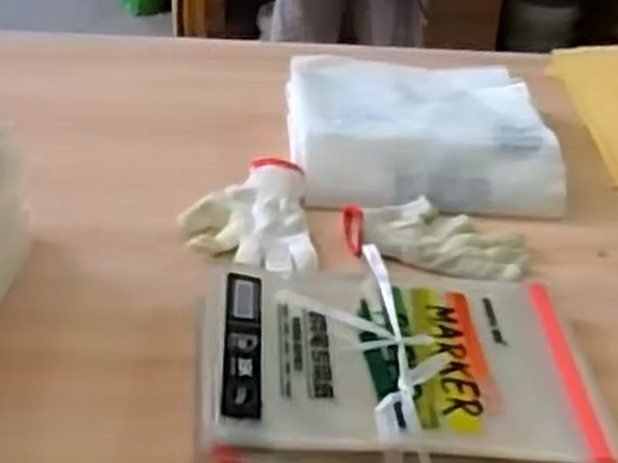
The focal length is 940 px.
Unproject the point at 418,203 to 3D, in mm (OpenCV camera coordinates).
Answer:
(118, -31, 1027)

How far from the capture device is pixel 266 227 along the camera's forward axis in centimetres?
97.7

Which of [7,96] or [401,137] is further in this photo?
[7,96]

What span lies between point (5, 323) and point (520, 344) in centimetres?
44.9

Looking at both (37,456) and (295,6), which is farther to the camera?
(295,6)

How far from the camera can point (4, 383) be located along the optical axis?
0.745m

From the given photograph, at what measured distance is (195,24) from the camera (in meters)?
2.826

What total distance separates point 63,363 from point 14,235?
0.483ft

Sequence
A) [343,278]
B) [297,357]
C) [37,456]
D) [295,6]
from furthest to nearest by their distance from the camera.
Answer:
[295,6]
[343,278]
[297,357]
[37,456]

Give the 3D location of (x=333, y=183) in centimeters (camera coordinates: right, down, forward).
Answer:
(2.7, -5.3, 103.2)

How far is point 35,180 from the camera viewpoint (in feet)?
3.341

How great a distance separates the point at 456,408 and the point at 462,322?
10.8 centimetres

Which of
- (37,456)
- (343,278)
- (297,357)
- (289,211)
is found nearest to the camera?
(37,456)

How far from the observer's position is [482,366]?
809 millimetres

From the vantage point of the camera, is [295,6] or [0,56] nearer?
[0,56]

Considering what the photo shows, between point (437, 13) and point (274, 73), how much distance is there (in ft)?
5.071

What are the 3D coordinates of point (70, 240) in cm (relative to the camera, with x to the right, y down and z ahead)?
(-24.2, 0.9, 94.4)

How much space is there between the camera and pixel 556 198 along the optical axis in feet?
3.464

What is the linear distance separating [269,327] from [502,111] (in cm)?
48.0

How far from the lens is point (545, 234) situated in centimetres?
103.3

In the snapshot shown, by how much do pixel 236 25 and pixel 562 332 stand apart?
215.3cm

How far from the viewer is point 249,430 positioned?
0.723m

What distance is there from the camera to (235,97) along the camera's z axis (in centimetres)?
129.3
